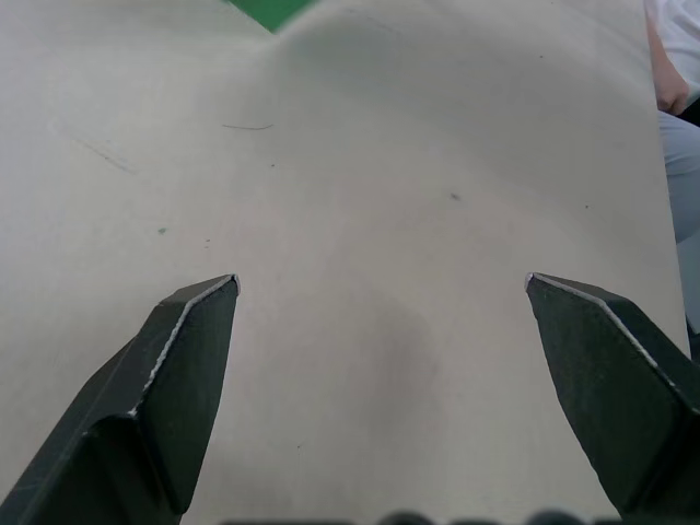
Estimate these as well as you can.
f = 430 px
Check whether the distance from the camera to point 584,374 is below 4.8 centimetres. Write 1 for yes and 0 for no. 0
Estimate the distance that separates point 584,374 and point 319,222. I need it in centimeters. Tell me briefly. ~10.1 centimetres
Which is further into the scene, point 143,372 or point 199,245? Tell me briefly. Point 199,245, by depth.
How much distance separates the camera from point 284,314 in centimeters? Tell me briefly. The depth is 13.4 centimetres.
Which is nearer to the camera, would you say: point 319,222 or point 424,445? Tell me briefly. It looks like point 424,445 is nearer.
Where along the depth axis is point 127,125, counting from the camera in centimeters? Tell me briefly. Somewhere near 15.2 centimetres.
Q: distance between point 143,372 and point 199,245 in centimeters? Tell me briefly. Looks like 8.0 centimetres.
